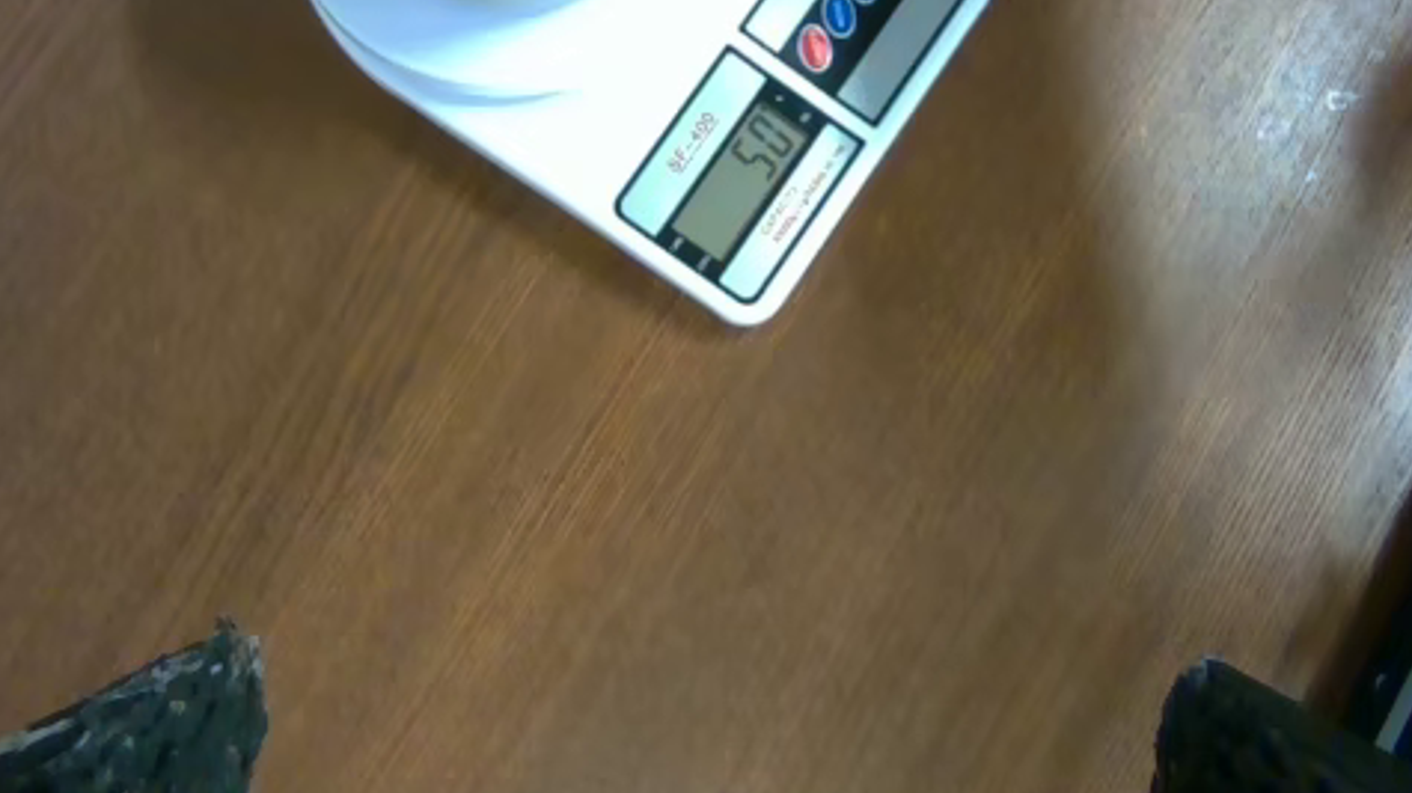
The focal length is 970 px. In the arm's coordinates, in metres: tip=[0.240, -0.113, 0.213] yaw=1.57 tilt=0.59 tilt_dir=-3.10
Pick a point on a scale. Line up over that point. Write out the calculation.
Scale: at (697, 105)
Spot straight below the gripper: (740, 558)
Offset right in the image ≈ -0.015 m
Offset up in the image ≈ 0.147 m
Image right, in the arm's axes = (cos(yaw), sin(yaw)) = (cos(1.57), sin(1.57)) = (0.001, 1.000)
Image up, in the arm's axes = (-sin(yaw), cos(yaw)) = (-1.000, 0.001)
Move = offset right * image right + offset up * image up = -0.015 * (0.001, 1.000) + 0.147 * (-1.000, 0.001) = (-0.147, -0.015) m
Goal = tip + move = (0.240, -0.113) + (-0.147, -0.015) = (0.093, -0.128) m
Distance to move = sqrt((-0.147)^2 + (-0.015)^2) = 0.148 m
Lined up before moving (within 0.02 m)? 0.148 >= 0.02, so no
